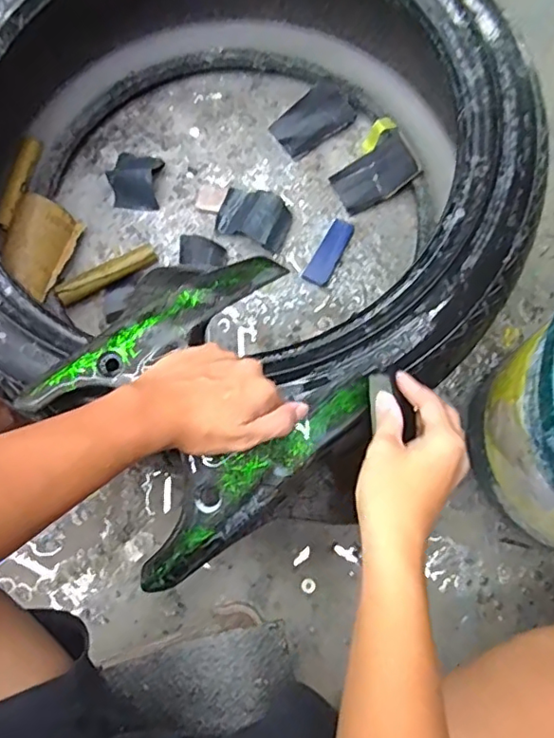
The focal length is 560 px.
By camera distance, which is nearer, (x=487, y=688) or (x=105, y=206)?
(x=487, y=688)

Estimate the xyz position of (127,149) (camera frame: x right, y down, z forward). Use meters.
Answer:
(-0.223, -0.327, 0.835)

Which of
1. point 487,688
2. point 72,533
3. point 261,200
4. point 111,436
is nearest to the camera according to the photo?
point 111,436

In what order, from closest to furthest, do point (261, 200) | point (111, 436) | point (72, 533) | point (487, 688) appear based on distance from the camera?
1. point (111, 436)
2. point (487, 688)
3. point (72, 533)
4. point (261, 200)

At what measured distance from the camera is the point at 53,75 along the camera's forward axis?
77.3cm

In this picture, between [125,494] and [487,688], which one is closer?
[487,688]

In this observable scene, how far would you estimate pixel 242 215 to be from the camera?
0.779 meters

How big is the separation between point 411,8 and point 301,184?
263 millimetres

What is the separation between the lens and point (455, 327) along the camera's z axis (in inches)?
19.81

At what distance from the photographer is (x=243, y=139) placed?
83.6 centimetres

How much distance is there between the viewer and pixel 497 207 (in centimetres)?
52.2

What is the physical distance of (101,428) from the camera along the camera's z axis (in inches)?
13.96

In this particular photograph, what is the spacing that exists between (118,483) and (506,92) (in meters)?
0.617

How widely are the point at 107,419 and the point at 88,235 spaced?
1.698ft

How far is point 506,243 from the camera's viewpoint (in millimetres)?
517

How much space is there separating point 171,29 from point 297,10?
190mm

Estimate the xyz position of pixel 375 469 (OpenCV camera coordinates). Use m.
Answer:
(0.068, 0.069, 0.389)

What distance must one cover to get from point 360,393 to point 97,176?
58.7 centimetres

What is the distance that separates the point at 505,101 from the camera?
1.810 feet

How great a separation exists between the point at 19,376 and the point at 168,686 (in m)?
0.294

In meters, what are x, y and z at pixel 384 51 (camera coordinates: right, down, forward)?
(0.160, -0.473, 0.835)

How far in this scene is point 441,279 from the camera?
0.506 metres

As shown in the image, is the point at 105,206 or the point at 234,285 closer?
the point at 234,285
